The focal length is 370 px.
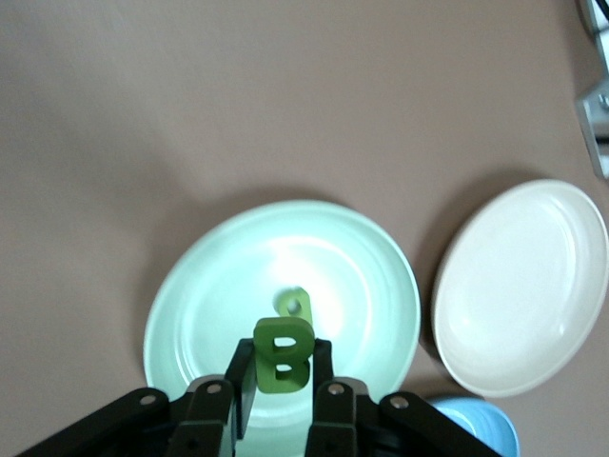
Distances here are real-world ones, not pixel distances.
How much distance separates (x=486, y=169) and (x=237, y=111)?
211 millimetres

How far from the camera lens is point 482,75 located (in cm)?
28.9

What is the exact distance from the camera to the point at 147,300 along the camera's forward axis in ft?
0.802

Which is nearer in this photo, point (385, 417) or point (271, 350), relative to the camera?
point (385, 417)

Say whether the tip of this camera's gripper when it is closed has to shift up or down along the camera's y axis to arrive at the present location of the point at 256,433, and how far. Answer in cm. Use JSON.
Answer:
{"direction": "down", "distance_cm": 8.8}

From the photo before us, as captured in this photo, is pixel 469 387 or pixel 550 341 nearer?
pixel 469 387

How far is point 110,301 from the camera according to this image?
0.237 meters

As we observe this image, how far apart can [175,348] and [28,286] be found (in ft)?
0.312

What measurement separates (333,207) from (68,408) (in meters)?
0.221

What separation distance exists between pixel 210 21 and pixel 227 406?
0.700 ft

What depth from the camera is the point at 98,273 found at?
0.757ft

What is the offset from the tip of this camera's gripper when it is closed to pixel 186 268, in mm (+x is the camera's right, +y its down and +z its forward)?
(-64, -40, 62)

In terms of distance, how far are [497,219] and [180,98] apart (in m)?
0.264

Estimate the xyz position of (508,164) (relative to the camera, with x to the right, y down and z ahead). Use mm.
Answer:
(173, -59, 316)

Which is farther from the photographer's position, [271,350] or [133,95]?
[133,95]

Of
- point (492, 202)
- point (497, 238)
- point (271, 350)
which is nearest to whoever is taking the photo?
point (271, 350)

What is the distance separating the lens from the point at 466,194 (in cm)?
30.9

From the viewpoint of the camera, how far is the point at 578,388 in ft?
1.342

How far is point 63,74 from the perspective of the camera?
0.203 metres

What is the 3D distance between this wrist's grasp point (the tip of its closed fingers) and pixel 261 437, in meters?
0.146

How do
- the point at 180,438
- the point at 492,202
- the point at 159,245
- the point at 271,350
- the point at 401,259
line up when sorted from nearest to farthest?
the point at 180,438 → the point at 271,350 → the point at 159,245 → the point at 401,259 → the point at 492,202

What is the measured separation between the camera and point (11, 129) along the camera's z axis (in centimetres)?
20.1

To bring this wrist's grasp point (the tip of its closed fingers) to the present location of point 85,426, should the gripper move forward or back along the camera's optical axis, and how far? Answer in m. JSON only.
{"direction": "back", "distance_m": 0.067}

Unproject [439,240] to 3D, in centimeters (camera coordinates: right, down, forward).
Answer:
(11.1, 0.7, 31.0)

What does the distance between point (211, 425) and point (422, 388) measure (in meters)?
0.291

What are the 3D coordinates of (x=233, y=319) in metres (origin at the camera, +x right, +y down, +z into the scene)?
(-0.052, 0.061, 0.259)

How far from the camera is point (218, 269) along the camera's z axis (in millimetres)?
244
